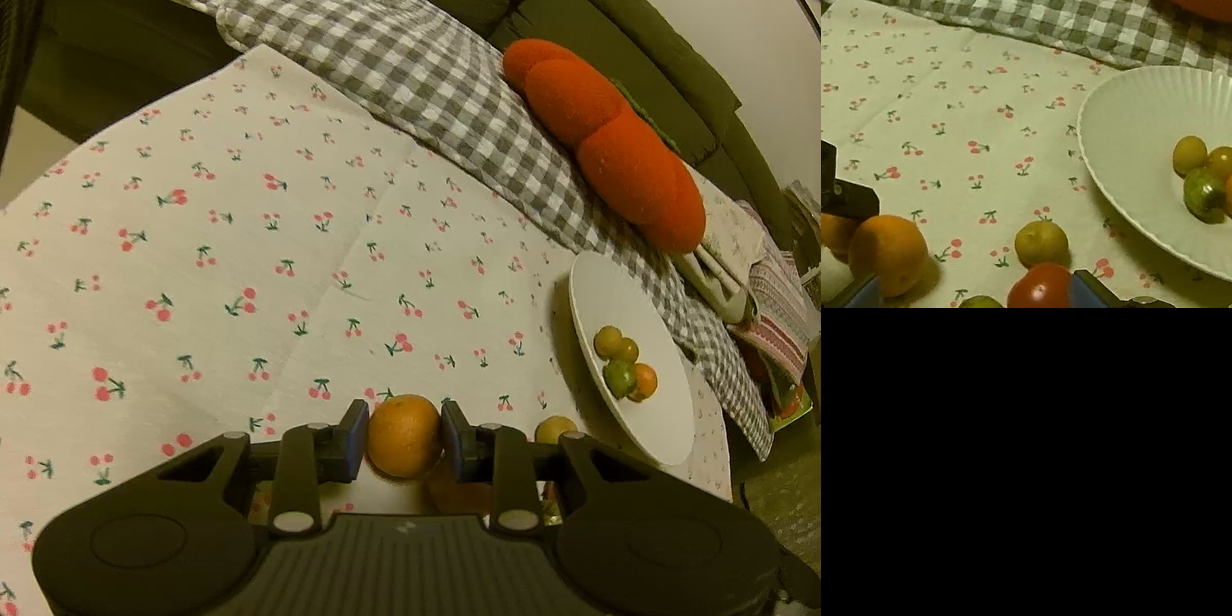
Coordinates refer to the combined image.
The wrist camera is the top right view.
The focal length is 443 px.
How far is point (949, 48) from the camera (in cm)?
42.3
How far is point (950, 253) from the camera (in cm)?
24.8
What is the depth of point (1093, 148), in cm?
26.2
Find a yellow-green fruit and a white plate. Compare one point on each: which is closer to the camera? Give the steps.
Yellow-green fruit: at (1040, 243), depth ≈ 22.9 cm
White plate: at (1143, 121), depth ≈ 30.6 cm
Depths: 22.9 < 30.6
Closer to the camera: yellow-green fruit
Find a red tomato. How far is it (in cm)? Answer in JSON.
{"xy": [1042, 301], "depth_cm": 19.8}
